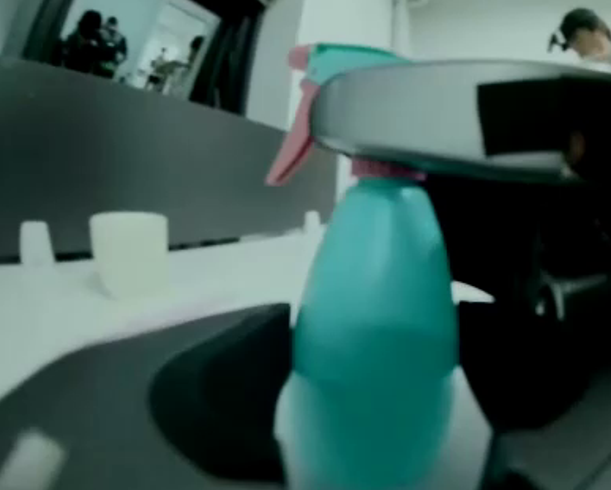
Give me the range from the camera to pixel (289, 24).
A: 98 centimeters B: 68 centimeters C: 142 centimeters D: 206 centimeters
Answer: B
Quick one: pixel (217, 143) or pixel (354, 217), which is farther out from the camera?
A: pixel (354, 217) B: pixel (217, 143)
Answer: B
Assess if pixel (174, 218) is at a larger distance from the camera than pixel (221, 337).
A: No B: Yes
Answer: B
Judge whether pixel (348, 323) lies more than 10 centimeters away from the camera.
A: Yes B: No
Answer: B
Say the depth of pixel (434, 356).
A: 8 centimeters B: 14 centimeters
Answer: A
